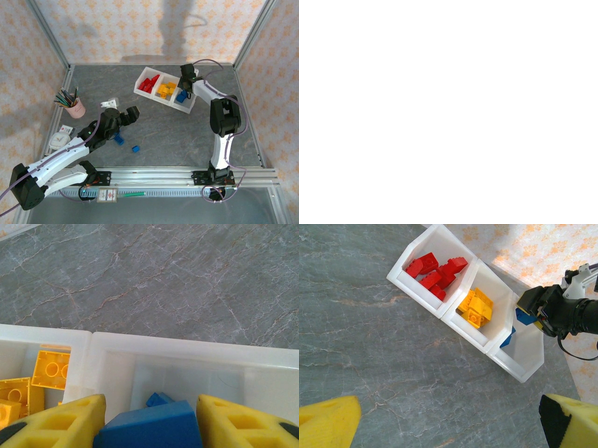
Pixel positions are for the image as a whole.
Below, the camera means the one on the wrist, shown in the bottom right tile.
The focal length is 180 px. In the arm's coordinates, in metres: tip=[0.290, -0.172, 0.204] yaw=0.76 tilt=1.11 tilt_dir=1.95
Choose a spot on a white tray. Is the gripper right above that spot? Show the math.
White tray: pixel (415, 294)
Where the gripper would land: (358, 427)
Gap right in the image ≈ 0.041 m
Gap up in the image ≈ 0.215 m
Image right, in the arm's axes = (cos(yaw), sin(yaw)) = (cos(0.76), sin(0.76)) = (0.725, 0.689)
Image up, in the arm's axes = (-sin(yaw), cos(yaw)) = (-0.689, 0.725)
Move = gap right × image right + gap up × image up = 0.041 × (0.725, 0.689) + 0.215 × (-0.689, 0.725) = (-0.118, 0.184) m
Goal = tip + move = (0.290, -0.172) + (-0.118, 0.184) = (0.172, 0.012) m
Distance to move = √((-0.118)² + 0.184²) = 0.219 m
Lined up (within 0.02 m)? 0.219 ≥ 0.02, so no
